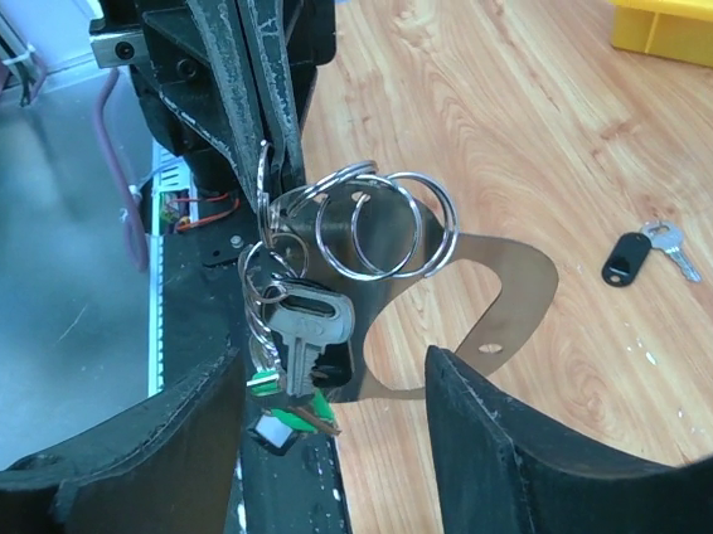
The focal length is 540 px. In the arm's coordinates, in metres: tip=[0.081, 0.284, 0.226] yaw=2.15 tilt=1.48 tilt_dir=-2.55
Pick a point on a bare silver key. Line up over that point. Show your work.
Bare silver key: at (313, 315)
Where the gripper would land: (314, 364)
Offset right in the picture ~ 0.005 m
Offset up in the picture ~ 0.000 m
Picture right, in the arm's axes = (cos(yaw), sin(yaw)) = (cos(2.15), sin(2.15)) = (-0.547, 0.837)
Picture up, in the arm's axes = (-sin(yaw), cos(yaw)) = (-0.837, -0.547)
Move = offset right * picture right + offset up * picture up = 0.005 * (-0.547, 0.837) + 0.000 * (-0.837, -0.547) = (-0.003, 0.004) m
New position = tip + move = (0.081, 0.284) + (-0.003, 0.004) = (0.078, 0.288) m
Distance to move = sqrt((-0.003)**2 + 0.004**2) = 0.005 m
Lined up before moving (within 0.02 m)? 0.005 < 0.02, so yes
